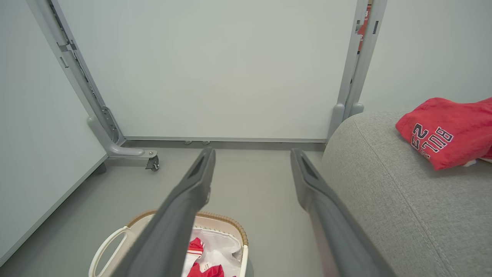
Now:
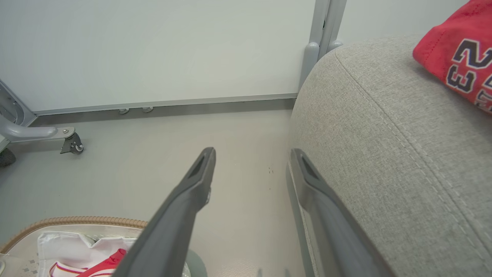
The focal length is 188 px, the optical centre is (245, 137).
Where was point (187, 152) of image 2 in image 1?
[237, 177]
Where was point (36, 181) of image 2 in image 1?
[123, 187]
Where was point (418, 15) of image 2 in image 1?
[424, 87]
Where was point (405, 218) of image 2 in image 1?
[384, 208]
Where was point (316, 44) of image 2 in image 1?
[342, 105]
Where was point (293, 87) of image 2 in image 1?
[322, 134]
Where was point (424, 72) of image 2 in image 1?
[401, 137]
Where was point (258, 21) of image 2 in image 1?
[300, 88]
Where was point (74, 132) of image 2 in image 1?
[156, 154]
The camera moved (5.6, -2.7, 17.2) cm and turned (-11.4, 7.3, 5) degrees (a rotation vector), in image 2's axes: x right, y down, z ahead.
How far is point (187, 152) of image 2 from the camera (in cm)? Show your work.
Same point in image 1: (237, 177)
Lens distortion: small
With the camera's turn undone = (237, 177) rotated by (11.4, -7.3, -5) degrees = (215, 141)
Disparity in x = 215 - 187 = 28 px
Pixels from centre = 215 - 245 = -30 px
Depth = (focal length × move right - pixels from centre × move ahead) / disparity = (188 × 5.6 - (-30) × 17.2) / 28 = (1052.8 - (-516)) / 28 = 1568.8 / 28 = 56.0 cm
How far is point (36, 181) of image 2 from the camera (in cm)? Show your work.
Same point in image 1: (123, 187)
Lens distortion: too large to triangulate
Depth by eye ≈ 52.1 cm
